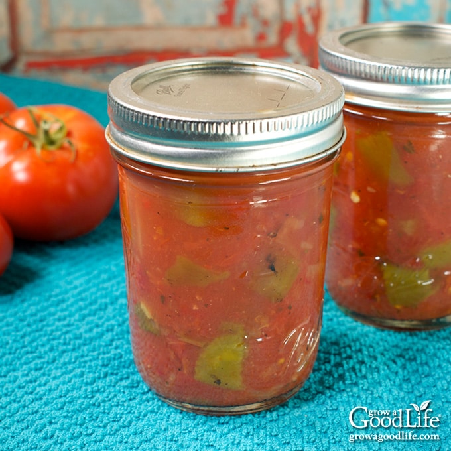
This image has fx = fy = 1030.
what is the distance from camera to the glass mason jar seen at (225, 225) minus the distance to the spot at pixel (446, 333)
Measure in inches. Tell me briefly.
Around -3.0 inches, I think.
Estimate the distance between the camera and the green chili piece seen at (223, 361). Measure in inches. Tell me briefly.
Estimated at 13.1 inches.
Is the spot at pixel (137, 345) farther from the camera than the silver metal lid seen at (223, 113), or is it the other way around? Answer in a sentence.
The more distant is the spot at pixel (137, 345).
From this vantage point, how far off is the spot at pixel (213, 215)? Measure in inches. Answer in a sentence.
It's 12.2 inches away.
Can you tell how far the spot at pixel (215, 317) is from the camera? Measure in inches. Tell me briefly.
About 12.8 inches from the camera.
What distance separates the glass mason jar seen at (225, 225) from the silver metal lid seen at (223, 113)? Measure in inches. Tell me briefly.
Approximately 1.3 inches.
